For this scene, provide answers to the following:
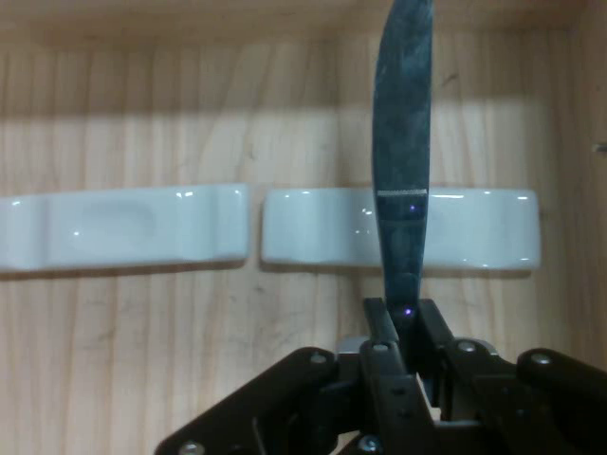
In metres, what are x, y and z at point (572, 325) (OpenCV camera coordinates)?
(0.109, 0.040, 0.235)

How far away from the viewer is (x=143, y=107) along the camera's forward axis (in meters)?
0.27

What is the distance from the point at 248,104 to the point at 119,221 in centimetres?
7.9

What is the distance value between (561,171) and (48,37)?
0.774ft

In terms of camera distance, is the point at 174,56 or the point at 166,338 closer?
the point at 166,338

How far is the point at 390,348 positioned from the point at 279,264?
116 millimetres

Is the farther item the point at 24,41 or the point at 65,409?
the point at 24,41

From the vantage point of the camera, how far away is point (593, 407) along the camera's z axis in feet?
0.38

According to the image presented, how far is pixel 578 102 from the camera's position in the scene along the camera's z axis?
0.25m

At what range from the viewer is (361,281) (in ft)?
0.81

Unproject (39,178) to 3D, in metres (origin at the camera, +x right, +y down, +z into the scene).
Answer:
(-0.122, -0.022, 0.266)

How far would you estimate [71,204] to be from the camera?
25.3cm

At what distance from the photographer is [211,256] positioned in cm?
24.5

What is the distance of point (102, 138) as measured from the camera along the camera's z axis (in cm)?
26.7

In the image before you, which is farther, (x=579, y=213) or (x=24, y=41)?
(x=24, y=41)

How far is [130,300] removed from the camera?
0.25 metres

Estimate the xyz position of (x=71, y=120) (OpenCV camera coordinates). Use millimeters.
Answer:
(-109, -50, 270)

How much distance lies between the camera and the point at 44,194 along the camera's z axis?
256 mm

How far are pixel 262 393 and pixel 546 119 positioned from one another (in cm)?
19.3

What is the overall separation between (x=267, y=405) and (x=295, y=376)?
13mm

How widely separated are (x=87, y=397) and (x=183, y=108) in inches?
5.30
